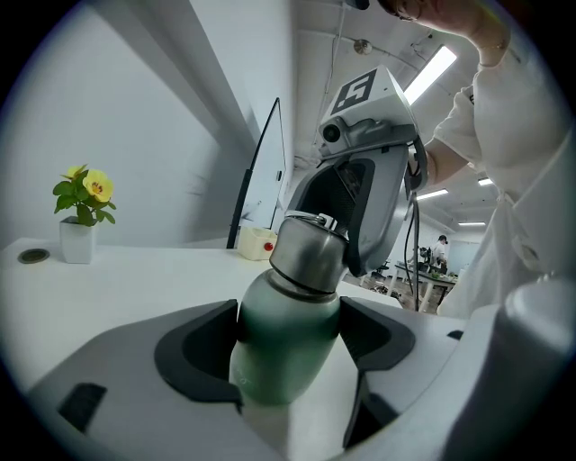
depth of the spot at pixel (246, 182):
71.8 cm.
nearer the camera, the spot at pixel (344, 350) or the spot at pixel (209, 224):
The spot at pixel (344, 350).
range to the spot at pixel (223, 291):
22.2 cm.
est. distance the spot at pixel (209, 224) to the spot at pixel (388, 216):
112.9 cm.
